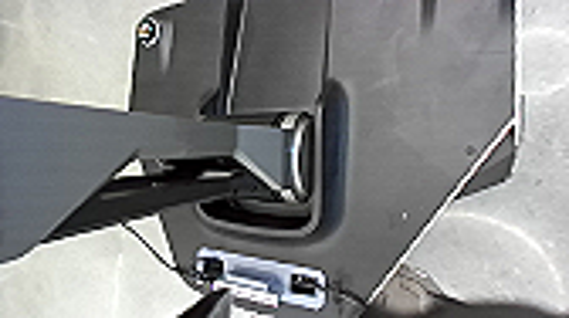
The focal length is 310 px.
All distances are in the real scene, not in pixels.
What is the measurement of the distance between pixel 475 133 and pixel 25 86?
1628 mm

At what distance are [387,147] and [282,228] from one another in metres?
0.178

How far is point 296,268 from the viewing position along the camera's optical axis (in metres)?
0.430

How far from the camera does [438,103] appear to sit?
378mm

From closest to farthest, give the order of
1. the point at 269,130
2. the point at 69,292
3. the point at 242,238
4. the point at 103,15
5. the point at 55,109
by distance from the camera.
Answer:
the point at 55,109 < the point at 269,130 < the point at 242,238 < the point at 103,15 < the point at 69,292

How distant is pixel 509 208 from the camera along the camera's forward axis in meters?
0.596

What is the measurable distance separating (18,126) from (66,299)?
1.361m

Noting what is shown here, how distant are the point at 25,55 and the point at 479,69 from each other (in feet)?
5.319

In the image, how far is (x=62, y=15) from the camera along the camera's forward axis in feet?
3.768

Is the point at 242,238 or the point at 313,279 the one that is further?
the point at 242,238

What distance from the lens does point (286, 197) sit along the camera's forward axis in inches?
15.06

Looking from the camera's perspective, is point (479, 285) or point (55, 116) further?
point (479, 285)

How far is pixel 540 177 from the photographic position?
1.882 ft

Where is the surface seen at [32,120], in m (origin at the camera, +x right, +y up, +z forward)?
(-0.125, 0.019, 0.152)

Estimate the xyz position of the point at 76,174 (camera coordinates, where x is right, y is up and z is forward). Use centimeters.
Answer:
(-11.6, -0.9, 17.1)

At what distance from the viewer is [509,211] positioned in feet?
1.958

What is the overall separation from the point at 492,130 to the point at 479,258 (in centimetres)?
39.2

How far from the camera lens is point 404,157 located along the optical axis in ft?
1.260

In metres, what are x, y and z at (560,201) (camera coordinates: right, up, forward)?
(0.511, -0.079, 0.564)

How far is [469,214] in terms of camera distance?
62.6 cm

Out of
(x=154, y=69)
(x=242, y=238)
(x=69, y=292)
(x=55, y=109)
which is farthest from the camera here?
(x=69, y=292)

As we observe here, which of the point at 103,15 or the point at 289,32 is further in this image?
the point at 103,15

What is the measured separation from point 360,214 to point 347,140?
0.328ft
